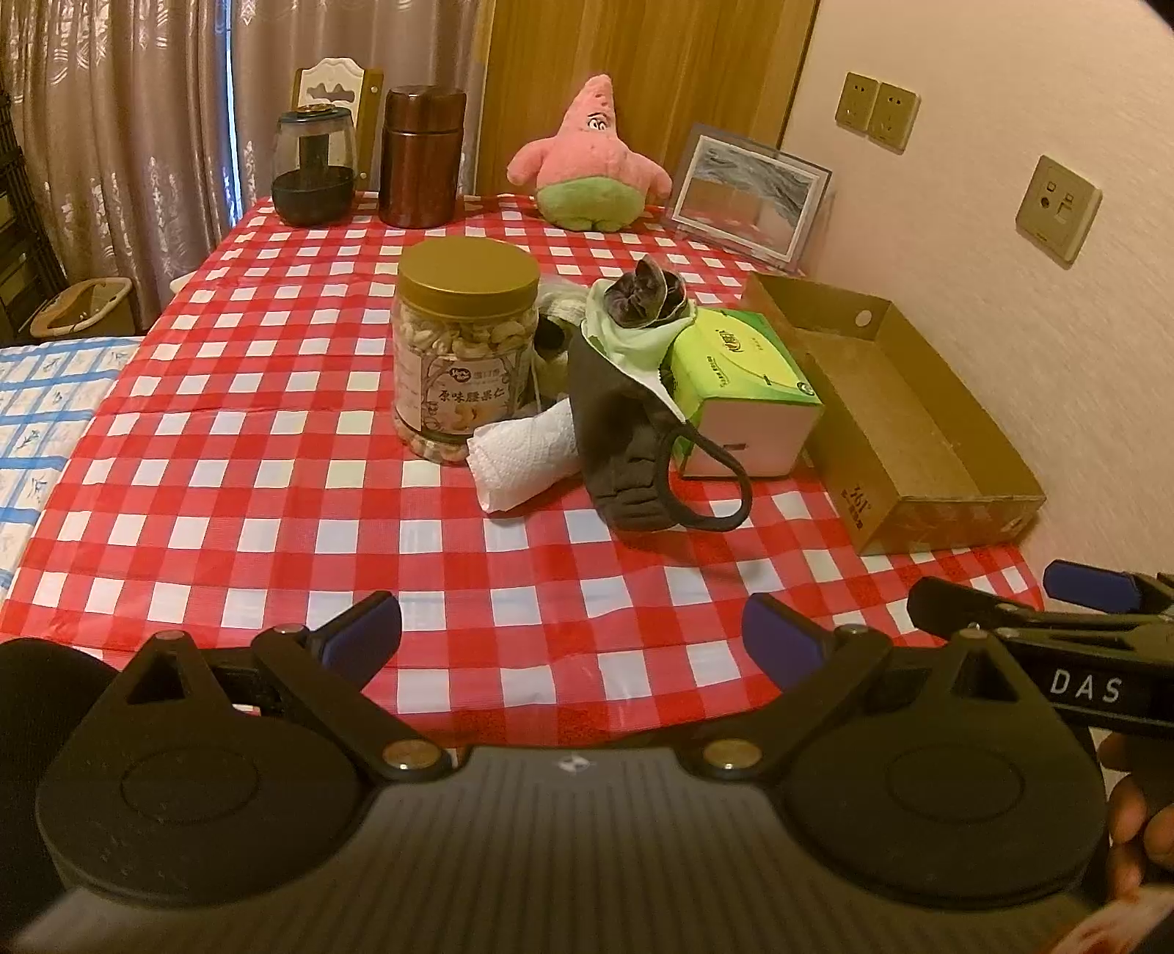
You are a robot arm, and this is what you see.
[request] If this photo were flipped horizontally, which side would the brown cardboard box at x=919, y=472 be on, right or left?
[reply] Left.
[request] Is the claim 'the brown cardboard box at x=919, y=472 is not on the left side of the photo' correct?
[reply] Yes.
